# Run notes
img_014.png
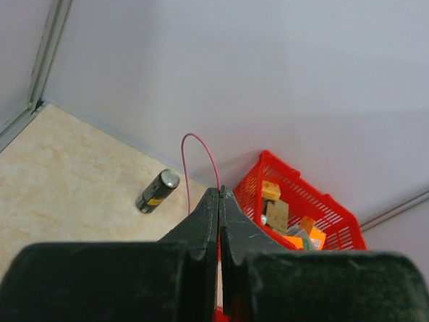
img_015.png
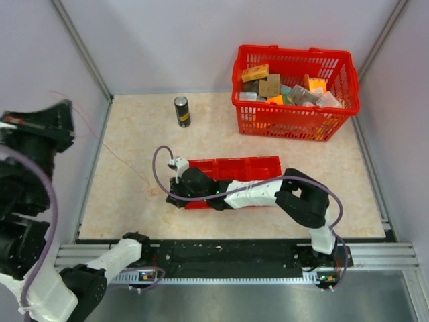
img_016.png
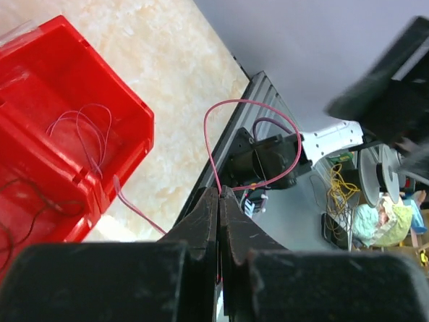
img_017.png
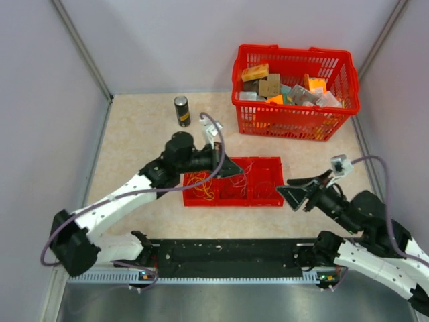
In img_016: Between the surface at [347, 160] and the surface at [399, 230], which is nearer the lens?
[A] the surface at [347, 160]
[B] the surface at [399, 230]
[A] the surface at [347, 160]
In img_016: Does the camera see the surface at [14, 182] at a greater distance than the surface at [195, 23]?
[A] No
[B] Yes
[A] No
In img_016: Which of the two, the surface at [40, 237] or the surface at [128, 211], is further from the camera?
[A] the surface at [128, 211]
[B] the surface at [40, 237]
[A] the surface at [128, 211]
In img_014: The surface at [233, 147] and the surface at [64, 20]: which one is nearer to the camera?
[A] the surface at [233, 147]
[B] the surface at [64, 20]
[B] the surface at [64, 20]
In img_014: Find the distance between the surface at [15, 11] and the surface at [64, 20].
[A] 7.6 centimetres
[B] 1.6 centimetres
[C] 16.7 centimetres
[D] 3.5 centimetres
[C] 16.7 centimetres
